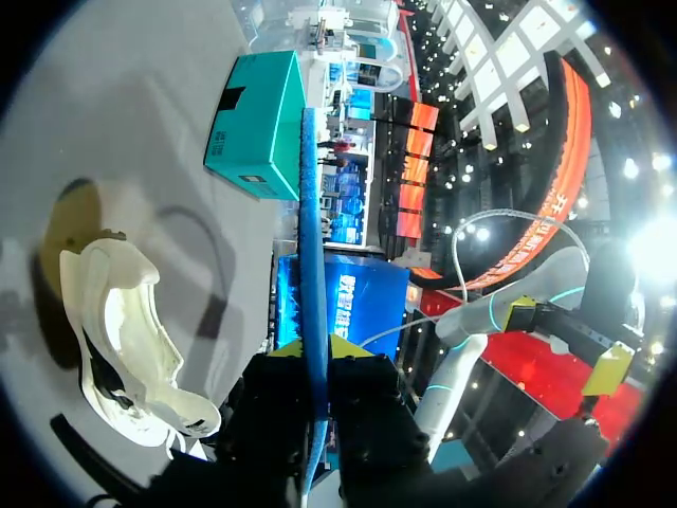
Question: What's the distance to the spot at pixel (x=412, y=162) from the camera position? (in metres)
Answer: Estimated at 6.466 metres.

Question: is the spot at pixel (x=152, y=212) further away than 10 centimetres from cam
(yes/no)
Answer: Yes

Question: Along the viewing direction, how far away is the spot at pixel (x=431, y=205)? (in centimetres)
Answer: Approximately 657.0 centimetres.

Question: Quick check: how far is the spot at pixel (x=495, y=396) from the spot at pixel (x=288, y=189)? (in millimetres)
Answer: They're about 5776 millimetres apart.

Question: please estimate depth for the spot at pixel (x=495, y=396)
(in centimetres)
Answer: I'd estimate 323.5 centimetres.

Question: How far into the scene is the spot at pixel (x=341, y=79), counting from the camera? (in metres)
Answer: It's roughly 4.743 metres from the lens.

